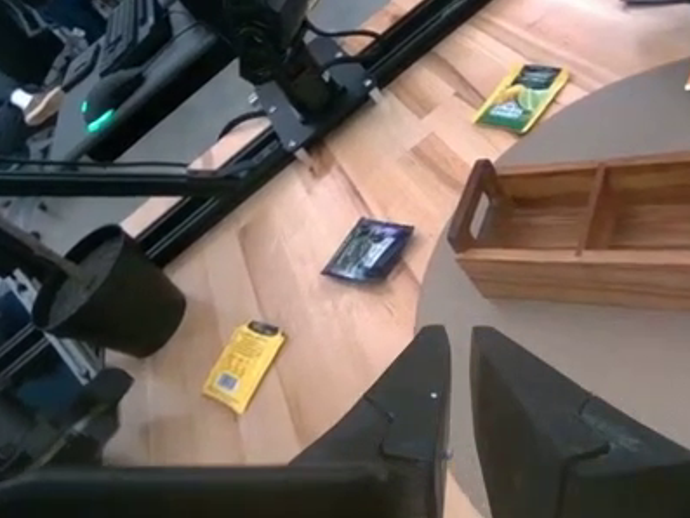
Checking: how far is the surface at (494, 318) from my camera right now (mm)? 373mm.
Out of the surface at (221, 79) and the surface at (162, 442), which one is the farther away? The surface at (221, 79).
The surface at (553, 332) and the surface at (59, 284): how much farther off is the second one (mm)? 262mm.
